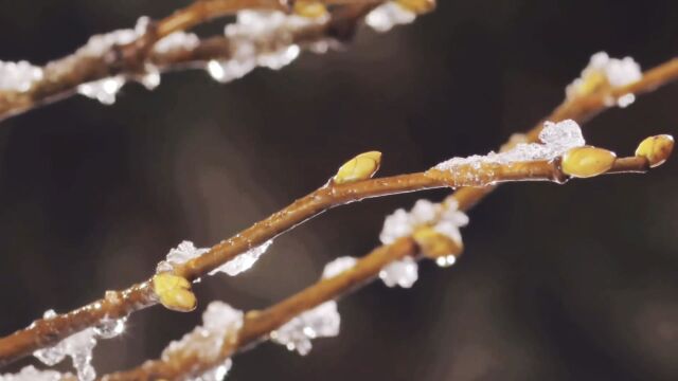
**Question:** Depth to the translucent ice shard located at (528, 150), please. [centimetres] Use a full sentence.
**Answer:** The estimated depth of the translucent ice shard located at (528, 150) from the camera is 12 centimetres.

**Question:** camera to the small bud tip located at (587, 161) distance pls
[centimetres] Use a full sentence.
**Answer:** The distance between the lens and the small bud tip located at (587, 161) is 11 centimetres.

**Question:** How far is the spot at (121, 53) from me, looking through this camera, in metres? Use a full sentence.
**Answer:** Relative to the camera, the spot at (121, 53) sits at a depth of 0.12 metres.

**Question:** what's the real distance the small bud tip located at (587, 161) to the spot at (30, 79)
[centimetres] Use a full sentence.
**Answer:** Measured point to point, the small bud tip located at (587, 161) and the spot at (30, 79) are 6 centimetres apart.

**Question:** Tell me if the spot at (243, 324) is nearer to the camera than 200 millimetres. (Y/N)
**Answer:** Y

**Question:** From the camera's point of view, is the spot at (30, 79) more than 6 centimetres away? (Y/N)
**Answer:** Y

